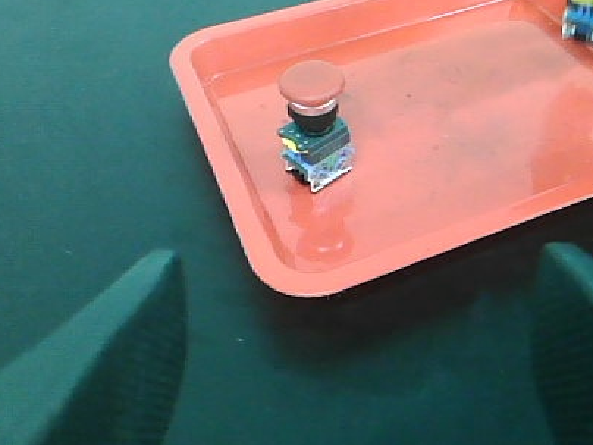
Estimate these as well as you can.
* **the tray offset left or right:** Right 9.1 centimetres
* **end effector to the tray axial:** 36.2 centimetres
